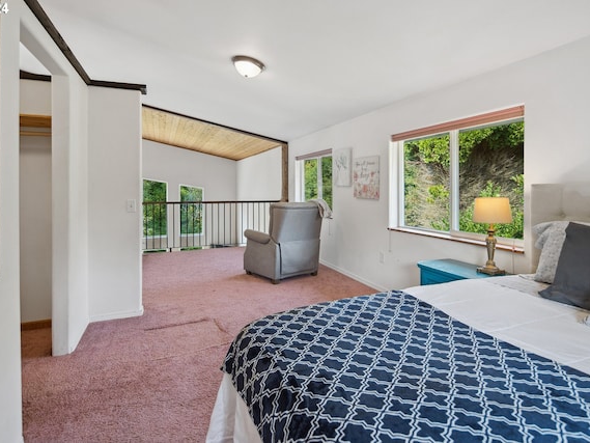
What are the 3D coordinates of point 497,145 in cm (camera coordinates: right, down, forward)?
(170, -64, 283)

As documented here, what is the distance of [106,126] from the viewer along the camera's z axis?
2.94 m

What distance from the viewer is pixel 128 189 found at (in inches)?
120

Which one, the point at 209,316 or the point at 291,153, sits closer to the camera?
the point at 209,316

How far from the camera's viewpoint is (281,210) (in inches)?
166

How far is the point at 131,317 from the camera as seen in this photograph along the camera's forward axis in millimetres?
3110

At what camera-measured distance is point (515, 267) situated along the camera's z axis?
2543 millimetres

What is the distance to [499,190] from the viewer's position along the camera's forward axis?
2.81 metres

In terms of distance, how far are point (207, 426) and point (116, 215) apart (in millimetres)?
2104

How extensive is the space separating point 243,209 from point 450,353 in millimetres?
8162

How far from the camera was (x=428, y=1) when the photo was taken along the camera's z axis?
1.89 m

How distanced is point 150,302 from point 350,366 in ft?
10.1

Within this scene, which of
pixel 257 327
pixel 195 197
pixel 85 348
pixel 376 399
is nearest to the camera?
pixel 376 399

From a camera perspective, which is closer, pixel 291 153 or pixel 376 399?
pixel 376 399

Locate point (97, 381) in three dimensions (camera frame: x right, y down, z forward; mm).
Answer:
(-1229, 996, 2080)

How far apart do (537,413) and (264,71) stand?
3.19 metres

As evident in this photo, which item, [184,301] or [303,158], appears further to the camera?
[303,158]

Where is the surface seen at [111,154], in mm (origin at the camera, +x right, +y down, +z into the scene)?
(-1633, -599, 2967)

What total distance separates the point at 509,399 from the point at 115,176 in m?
3.16

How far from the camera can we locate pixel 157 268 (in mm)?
5053

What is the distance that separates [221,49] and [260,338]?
2480mm

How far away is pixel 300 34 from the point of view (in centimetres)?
243

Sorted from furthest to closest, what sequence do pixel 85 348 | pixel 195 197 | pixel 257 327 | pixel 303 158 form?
pixel 195 197, pixel 303 158, pixel 85 348, pixel 257 327
